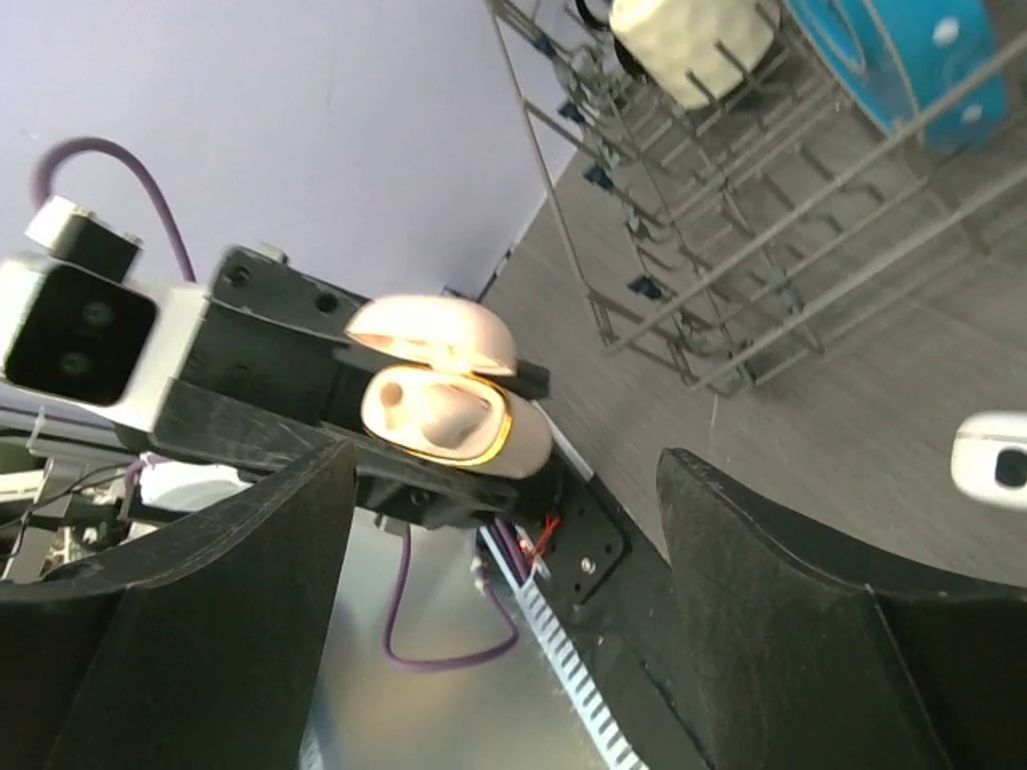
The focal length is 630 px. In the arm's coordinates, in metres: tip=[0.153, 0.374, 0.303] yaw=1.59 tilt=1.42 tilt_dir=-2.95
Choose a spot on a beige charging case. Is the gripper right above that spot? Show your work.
Beige charging case: at (434, 405)
Going straight down, the gripper lands at: (504, 459)
Offset right in the image ~ -0.011 m
Offset up in the image ~ 0.013 m
Image right, in the arm's axes = (cos(yaw), sin(yaw)) = (cos(1.59), sin(1.59)) = (-0.019, 1.000)
Image up, in the arm's axes = (-sin(yaw), cos(yaw)) = (-1.000, -0.019)
Move = offset right * image right + offset up * image up = -0.011 * (-0.019, 1.000) + 0.013 * (-1.000, -0.019) = (-0.013, -0.011) m
Goal = tip + move = (0.153, 0.374) + (-0.013, -0.011) = (0.140, 0.363) m
Length of the move = sqrt((-0.013)**2 + (-0.011)**2) = 0.017 m
Lined up (within 0.02 m)? 0.017 < 0.02, so yes
